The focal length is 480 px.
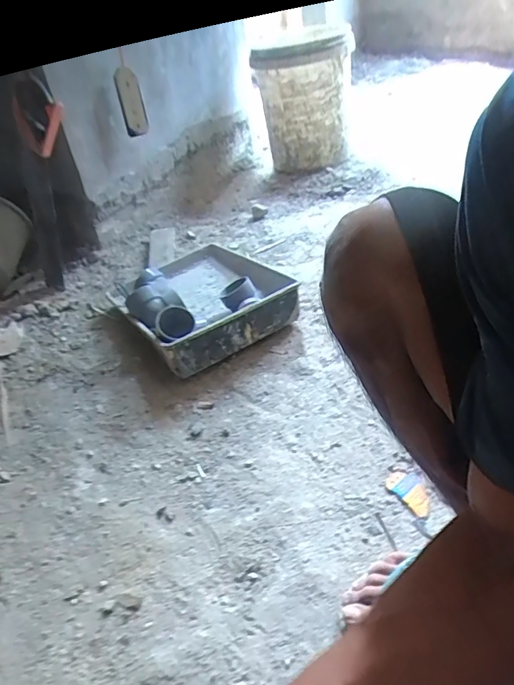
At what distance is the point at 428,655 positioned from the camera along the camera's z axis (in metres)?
0.288

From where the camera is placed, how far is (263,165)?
5.695ft

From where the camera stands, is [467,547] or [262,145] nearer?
[467,547]

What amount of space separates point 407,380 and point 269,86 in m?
1.424

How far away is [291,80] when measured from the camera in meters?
1.411

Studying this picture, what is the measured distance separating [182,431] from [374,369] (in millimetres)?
438

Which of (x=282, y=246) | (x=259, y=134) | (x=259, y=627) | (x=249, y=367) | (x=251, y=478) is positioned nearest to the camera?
(x=259, y=627)

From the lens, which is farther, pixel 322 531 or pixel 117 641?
pixel 322 531

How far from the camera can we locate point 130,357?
873 millimetres

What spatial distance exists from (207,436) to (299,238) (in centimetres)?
62.9

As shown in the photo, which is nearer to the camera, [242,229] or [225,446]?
[225,446]

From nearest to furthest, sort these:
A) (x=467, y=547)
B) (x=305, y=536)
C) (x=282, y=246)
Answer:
(x=467, y=547) < (x=305, y=536) < (x=282, y=246)

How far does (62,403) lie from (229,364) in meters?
0.288

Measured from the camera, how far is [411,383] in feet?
1.133

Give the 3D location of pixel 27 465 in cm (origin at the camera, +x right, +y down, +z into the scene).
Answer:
(-34.2, 18.4, 71.1)

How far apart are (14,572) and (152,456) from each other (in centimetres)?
21.6

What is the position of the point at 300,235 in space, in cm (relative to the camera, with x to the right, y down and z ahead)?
(10.9, -26.7, 118.5)

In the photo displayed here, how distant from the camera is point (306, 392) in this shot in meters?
0.766

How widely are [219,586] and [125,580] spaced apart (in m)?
0.114

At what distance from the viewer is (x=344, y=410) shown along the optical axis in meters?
0.730

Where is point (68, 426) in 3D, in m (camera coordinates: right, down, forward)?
(-0.301, 0.135, 0.759)

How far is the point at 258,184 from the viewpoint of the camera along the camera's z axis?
5.066 ft

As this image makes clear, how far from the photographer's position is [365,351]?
1.162ft
